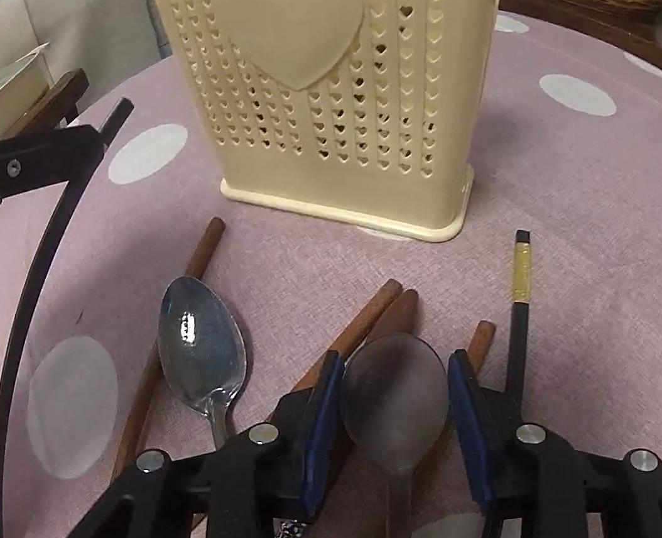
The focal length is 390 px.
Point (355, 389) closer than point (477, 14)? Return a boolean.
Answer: false
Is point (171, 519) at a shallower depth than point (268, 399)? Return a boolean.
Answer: true
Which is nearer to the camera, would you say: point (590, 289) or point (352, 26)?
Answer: point (352, 26)
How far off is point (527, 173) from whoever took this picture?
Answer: about 19.1 cm
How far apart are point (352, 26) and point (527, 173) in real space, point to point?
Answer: about 13.7 cm
